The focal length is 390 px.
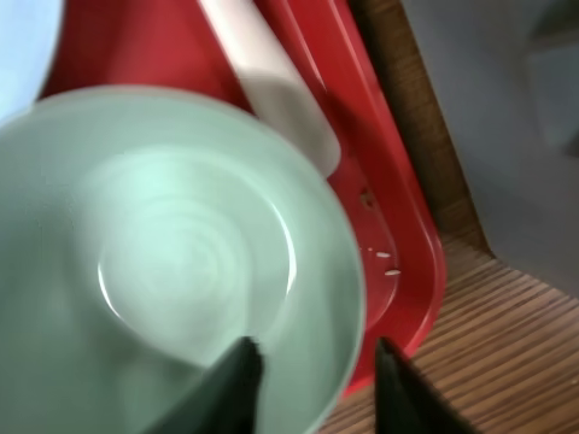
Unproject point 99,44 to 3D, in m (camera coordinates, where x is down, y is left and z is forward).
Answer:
(-0.058, 0.063, 0.136)

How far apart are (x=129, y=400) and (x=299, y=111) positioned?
0.382 ft

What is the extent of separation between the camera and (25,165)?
0.11 meters

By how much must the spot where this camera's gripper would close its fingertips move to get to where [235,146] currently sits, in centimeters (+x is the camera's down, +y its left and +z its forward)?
(-5.6, 2.2, 2.7)

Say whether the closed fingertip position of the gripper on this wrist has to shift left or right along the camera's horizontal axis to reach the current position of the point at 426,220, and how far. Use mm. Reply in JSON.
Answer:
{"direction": "right", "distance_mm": 47}

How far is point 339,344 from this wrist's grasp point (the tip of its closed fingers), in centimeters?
2.6

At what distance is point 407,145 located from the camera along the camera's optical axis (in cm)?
15.7

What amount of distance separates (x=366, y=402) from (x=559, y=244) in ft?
0.38

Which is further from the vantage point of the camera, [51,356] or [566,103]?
[51,356]

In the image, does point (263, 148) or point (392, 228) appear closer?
point (263, 148)

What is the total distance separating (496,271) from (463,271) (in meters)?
0.02

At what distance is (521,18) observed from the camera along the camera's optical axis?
3.81 inches

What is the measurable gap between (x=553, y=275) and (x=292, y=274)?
99mm

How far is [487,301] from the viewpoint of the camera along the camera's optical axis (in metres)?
0.18

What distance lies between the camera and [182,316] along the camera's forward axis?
0.492 feet

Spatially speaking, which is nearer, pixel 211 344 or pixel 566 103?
pixel 566 103

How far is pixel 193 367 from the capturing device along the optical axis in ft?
0.50

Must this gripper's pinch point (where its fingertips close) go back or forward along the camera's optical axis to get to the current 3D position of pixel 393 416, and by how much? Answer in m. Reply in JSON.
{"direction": "back", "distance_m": 0.027}

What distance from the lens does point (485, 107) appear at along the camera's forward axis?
0.420 feet

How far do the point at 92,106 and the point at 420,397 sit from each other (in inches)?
4.05

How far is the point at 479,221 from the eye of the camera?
0.17 m

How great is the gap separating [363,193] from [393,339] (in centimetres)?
6.3

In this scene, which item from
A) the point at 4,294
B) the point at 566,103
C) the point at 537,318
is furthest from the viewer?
the point at 537,318

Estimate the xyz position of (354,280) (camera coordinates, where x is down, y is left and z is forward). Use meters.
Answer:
(0.019, -0.020, 0.118)

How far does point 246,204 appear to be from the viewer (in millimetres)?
135

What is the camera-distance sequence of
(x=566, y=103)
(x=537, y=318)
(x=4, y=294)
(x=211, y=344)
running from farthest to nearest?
(x=537, y=318), (x=211, y=344), (x=4, y=294), (x=566, y=103)

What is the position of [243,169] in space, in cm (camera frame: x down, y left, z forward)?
(-1.5, 1.5, 12.8)
